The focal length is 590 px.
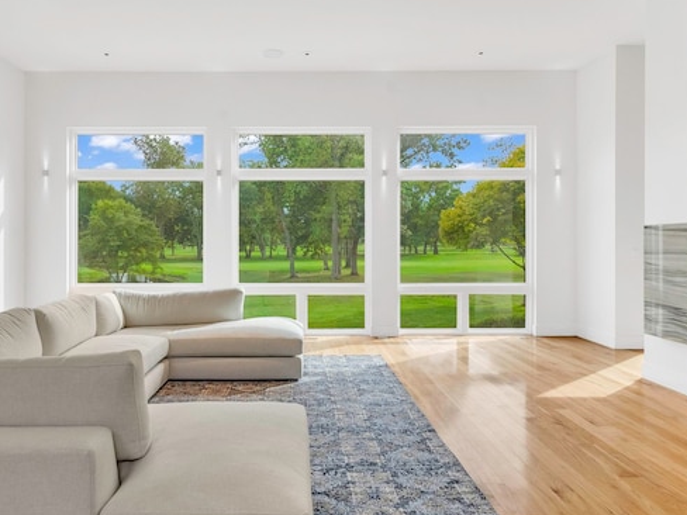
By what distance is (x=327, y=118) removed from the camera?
281 inches

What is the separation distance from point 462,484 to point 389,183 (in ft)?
15.8

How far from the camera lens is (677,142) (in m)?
4.79

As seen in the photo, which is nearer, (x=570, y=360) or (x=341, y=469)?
(x=341, y=469)

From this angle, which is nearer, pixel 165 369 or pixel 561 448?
pixel 561 448

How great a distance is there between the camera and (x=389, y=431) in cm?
365

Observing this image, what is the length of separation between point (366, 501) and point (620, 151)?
17.6 feet

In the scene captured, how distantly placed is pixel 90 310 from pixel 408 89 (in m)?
4.55

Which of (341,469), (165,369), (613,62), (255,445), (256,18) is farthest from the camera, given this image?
(613,62)

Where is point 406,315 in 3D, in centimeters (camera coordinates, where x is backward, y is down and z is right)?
(-744, 73, 77)

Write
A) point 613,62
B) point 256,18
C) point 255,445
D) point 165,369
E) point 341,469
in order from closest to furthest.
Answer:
point 255,445 → point 341,469 → point 165,369 → point 256,18 → point 613,62

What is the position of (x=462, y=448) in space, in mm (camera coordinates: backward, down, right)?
(-3399, 1078, 668)

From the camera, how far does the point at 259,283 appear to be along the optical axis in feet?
23.9

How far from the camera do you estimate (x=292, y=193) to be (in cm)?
734

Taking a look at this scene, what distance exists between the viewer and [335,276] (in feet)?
24.3

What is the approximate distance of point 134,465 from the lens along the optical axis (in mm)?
1830

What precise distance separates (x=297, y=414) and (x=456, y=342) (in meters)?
4.63

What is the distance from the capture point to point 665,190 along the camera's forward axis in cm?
496

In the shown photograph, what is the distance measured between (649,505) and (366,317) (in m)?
4.81

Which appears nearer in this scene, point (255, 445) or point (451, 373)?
point (255, 445)

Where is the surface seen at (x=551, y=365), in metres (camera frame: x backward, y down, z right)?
(-5.71, 1.01, 1.95)

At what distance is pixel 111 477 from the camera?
1.69 m

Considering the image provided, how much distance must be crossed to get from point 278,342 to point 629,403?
2.65 metres
